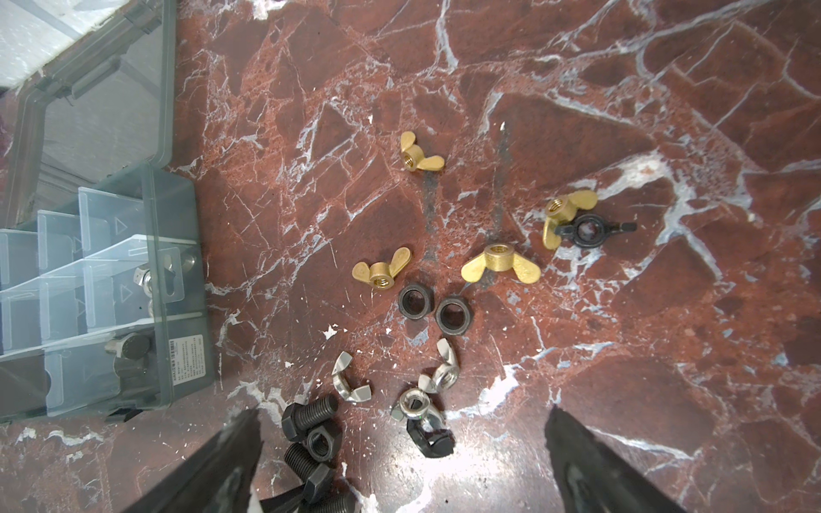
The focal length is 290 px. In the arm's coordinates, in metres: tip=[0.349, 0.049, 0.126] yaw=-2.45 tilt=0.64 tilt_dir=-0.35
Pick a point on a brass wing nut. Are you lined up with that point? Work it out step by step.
Brass wing nut: pixel (497, 259)
Spot straight below the gripper: (454, 349)
Offset right in the picture ≈ 0.030 m
Offset up in the picture ≈ 0.056 m
Picture right, in the arm's axes = (cos(yaw), sin(yaw)) = (cos(-2.45), sin(-2.45)) = (-0.770, -0.638)
Picture up, in the arm's axes = (-sin(yaw), cos(yaw)) = (0.638, -0.770)
Move = offset right × picture right + offset up × picture up = 0.030 × (-0.770, -0.638) + 0.056 × (0.638, -0.770) = (0.013, -0.062) m
Target = tip + move = (0.349, 0.049) + (0.013, -0.062) = (0.362, -0.013) m
Distance to move = √(0.013² + (-0.062)²) = 0.063 m
Lined up (within 0.02 m)? 0.063 ≥ 0.02, so no
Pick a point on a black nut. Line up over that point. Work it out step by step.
Black nut: pixel (414, 296)
Spot straight below the gripper: (454, 349)
Offset right in the picture ≈ -0.029 m
Offset up in the picture ≈ 0.033 m
Picture right, in the arm's axes = (cos(yaw), sin(yaw)) = (cos(-2.45), sin(-2.45)) = (-0.770, -0.638)
Picture up, in the arm's axes = (-sin(yaw), cos(yaw)) = (0.638, -0.770)
Move = offset right × picture right + offset up × picture up = -0.029 × (-0.770, -0.638) + 0.033 × (0.638, -0.770) = (0.043, -0.007) m
Target = tip + move = (0.349, 0.049) + (0.043, -0.007) = (0.392, 0.042) m
Distance to move = √(0.043² + (-0.007)²) = 0.044 m
Already lined up (within 0.02 m)? 0.044 ≥ 0.02, so no
